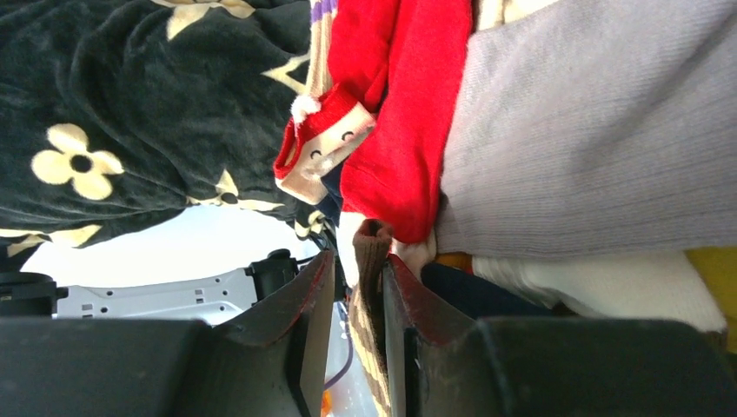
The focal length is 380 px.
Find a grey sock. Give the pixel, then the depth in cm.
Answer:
[591, 130], 9.3 cm

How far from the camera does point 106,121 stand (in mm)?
425

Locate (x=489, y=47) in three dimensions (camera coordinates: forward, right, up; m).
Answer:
(0.126, 0.043, 0.056)

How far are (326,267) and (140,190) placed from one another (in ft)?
1.55

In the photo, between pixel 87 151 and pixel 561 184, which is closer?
pixel 561 184

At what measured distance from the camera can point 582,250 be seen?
0.334 feet

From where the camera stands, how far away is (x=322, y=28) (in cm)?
23.2

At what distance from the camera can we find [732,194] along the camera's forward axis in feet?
0.26

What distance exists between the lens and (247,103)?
1.473 ft

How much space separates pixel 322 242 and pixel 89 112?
35.1 centimetres

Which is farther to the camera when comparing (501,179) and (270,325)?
(501,179)

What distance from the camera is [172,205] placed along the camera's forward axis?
0.55m

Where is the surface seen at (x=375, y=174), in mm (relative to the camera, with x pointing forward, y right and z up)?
(205, 6, 21)

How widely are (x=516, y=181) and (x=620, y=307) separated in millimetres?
45

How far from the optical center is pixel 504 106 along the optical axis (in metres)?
0.12

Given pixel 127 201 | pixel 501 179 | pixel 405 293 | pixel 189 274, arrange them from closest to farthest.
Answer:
pixel 405 293, pixel 501 179, pixel 127 201, pixel 189 274

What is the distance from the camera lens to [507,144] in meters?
0.12

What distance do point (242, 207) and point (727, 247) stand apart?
1.900 feet
